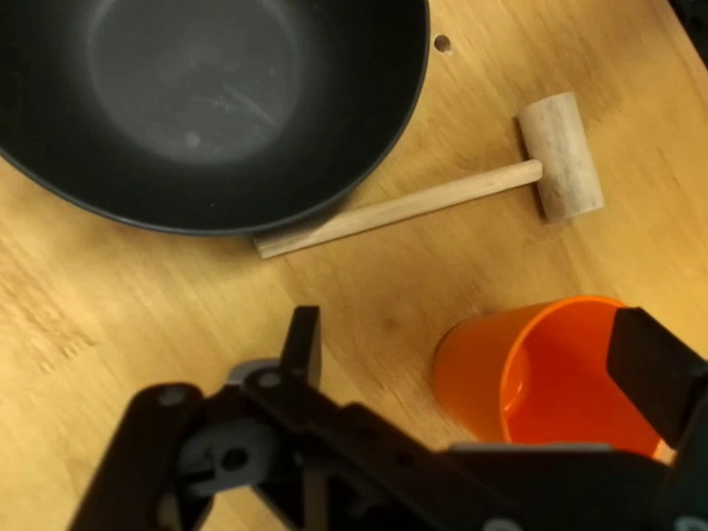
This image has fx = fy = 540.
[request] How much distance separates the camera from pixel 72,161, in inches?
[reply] 8
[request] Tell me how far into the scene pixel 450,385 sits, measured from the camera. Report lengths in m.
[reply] 0.25
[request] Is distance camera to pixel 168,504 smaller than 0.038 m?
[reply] no
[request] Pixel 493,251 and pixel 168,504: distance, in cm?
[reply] 24
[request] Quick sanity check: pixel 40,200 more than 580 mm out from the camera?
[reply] no
